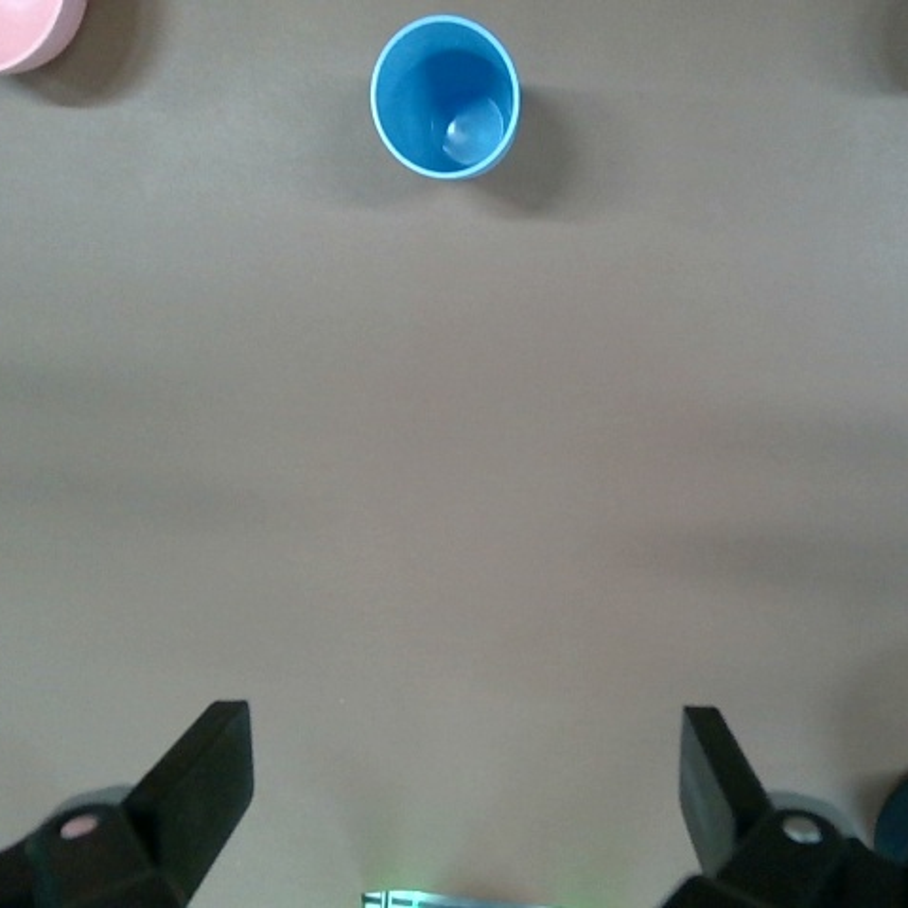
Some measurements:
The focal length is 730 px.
TCP to the sky-blue cup at pixel (447,86), side/vertical/depth components? No need to be exact.
Answer:
32 mm left, then 257 mm up, then 326 mm forward
